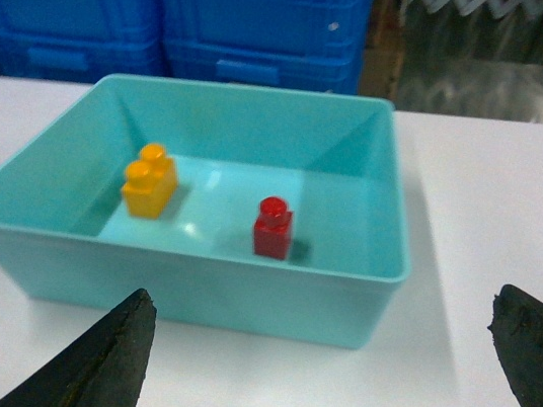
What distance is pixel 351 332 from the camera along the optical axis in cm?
30.1

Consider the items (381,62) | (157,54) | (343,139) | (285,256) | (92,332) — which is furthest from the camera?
(381,62)

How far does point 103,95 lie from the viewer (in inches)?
17.25

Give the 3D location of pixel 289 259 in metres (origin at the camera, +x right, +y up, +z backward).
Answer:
(0.016, -0.053, -0.382)

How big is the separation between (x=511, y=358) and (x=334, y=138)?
37.3cm

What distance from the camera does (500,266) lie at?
0.385 m

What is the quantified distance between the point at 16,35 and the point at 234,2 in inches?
14.72

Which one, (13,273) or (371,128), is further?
(371,128)

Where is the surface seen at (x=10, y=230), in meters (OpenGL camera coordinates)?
(-0.170, -0.018, -0.269)

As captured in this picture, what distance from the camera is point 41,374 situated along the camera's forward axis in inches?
2.79

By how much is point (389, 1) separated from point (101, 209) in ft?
2.957

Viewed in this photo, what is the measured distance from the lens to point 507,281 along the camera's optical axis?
1.217 feet

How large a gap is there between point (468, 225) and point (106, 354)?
1.388ft

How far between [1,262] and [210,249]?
0.540 ft

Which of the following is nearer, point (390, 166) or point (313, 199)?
point (390, 166)

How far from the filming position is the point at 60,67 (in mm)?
687

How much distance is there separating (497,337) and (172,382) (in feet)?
0.853

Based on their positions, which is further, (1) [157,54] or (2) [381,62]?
(2) [381,62]

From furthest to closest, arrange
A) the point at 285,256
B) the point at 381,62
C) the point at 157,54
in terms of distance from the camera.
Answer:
1. the point at 381,62
2. the point at 157,54
3. the point at 285,256

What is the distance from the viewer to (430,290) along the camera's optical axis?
0.363m

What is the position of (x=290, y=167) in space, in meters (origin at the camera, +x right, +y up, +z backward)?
(0.022, 0.042, -0.480)

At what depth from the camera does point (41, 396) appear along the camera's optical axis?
0.066 m

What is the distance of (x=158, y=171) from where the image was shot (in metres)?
0.412
